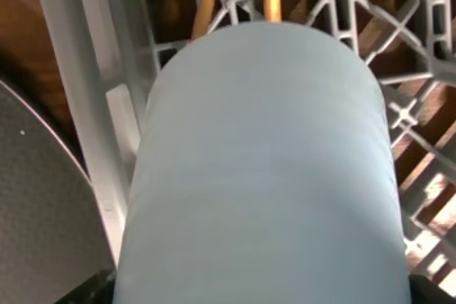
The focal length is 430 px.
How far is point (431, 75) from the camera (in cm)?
22.6
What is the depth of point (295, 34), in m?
0.101
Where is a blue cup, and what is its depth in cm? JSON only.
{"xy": [264, 206], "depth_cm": 7.5}
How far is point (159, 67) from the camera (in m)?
0.221
